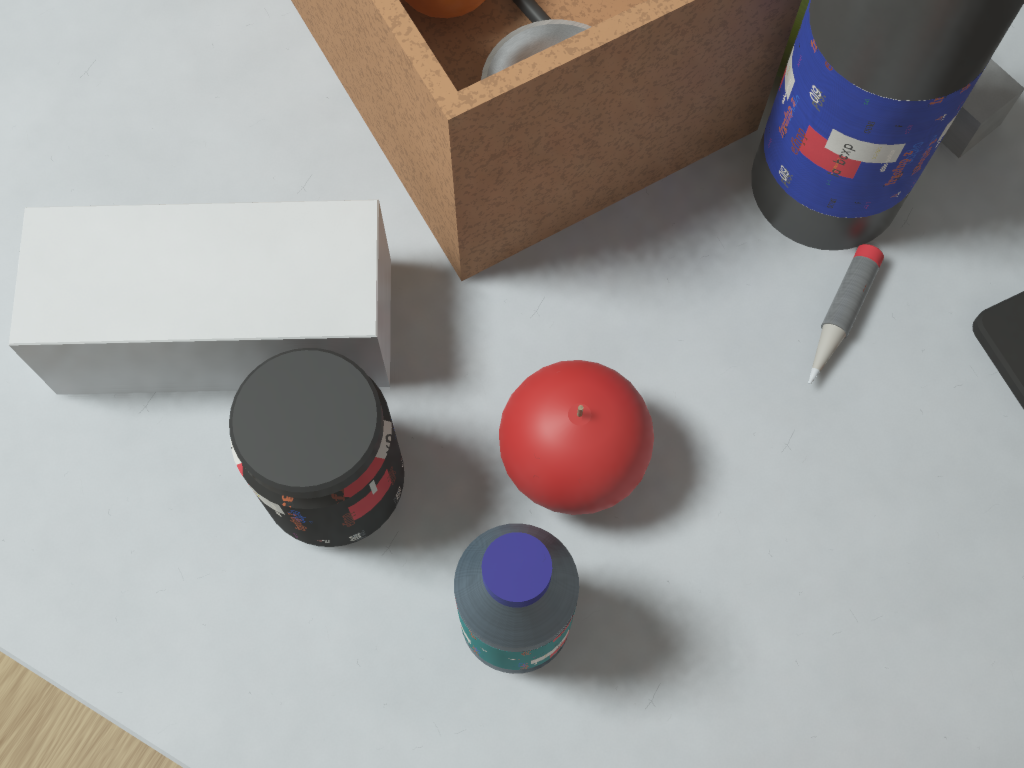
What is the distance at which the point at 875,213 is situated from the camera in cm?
69.6

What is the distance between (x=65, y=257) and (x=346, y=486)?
19.6 centimetres

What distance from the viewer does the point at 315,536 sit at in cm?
64.7

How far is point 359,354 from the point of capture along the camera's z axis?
658 millimetres

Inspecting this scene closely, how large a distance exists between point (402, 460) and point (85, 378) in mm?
174

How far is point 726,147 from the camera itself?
757 millimetres

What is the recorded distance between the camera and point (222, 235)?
0.655 metres

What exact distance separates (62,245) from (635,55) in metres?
0.303

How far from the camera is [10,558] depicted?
2.205ft

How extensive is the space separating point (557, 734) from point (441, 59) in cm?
39.9

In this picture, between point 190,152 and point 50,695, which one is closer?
point 190,152

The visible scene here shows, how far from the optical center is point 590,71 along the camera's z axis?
23.48 inches

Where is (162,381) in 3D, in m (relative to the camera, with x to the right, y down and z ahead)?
(-0.187, -0.001, 0.688)

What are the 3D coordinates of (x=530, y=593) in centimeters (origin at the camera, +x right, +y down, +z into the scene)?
(0.8, 8.8, 54.1)

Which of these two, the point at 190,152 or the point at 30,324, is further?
the point at 190,152

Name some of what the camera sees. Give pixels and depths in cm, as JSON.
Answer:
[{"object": "jar", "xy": [317, 446], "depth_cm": 58.5}, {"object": "box", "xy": [198, 292], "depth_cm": 64.4}]

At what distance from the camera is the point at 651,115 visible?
0.670m
